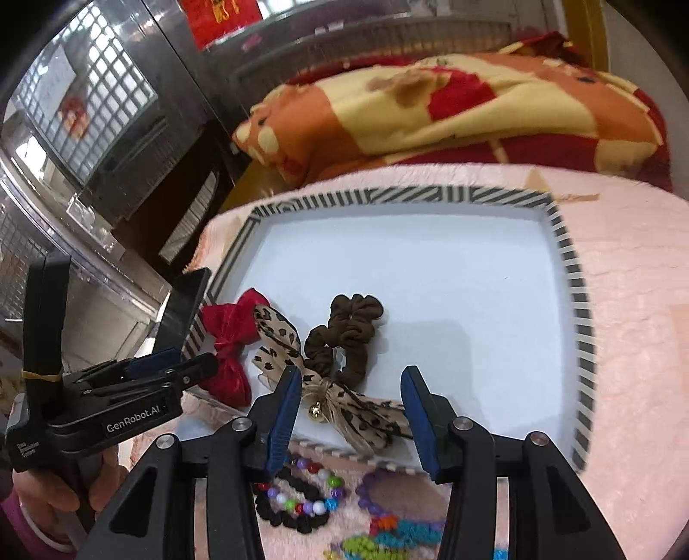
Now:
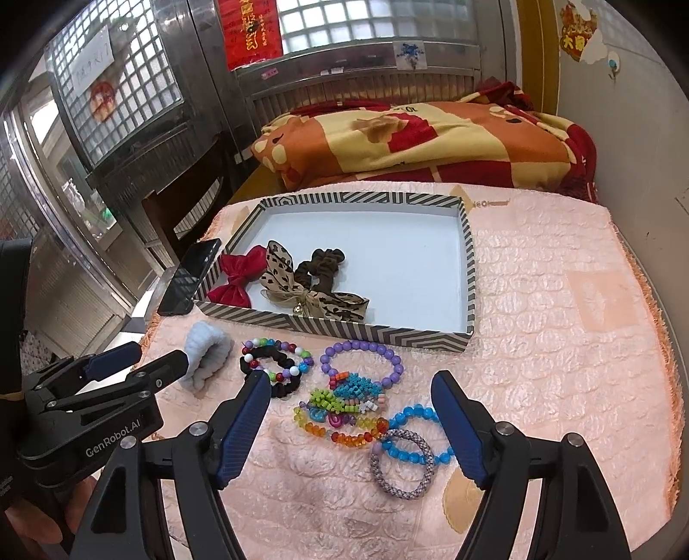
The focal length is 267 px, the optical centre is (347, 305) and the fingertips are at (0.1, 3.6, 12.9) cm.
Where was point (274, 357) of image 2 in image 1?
[290, 482]
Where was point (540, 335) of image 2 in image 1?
[642, 422]
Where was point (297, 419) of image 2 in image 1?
out of view
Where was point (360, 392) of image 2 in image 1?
[413, 544]
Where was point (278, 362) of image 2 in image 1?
[297, 490]
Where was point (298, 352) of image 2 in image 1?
[325, 477]
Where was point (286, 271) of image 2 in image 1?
[289, 354]
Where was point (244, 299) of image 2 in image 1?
[239, 380]
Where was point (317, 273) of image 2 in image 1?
[341, 346]
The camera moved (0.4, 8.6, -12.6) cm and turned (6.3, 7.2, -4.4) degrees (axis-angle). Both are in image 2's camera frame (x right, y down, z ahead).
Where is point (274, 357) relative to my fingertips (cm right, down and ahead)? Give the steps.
Same point in image 1: (290, 482)
Lens distortion: too large to triangulate
Estimated depth ≈ 26.2 cm
Right of the camera ≈ -7.4 cm
Down from the camera ≈ 5.4 cm
Offset = (right, down, depth) - fingertips = (-7.4, 5.4, 26.2) - (0.1, 3.6, 12.9) = (-7.5, 1.8, 13.3) cm
Is that point where the fingertips would close? no
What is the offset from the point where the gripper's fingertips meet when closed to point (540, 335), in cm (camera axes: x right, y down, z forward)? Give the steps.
Same point in image 1: (642, 422)
Lens distortion: too large to triangulate
Estimated depth ≈ 23.1 cm
Right of the camera ≈ 20.8 cm
Down from the camera ≈ 3.3 cm
Offset = (right, down, depth) - fingertips = (20.8, 3.3, 23.1) - (0.1, 3.6, 12.9) = (20.7, -0.3, 10.2) cm
Is that point where the fingertips would close? no
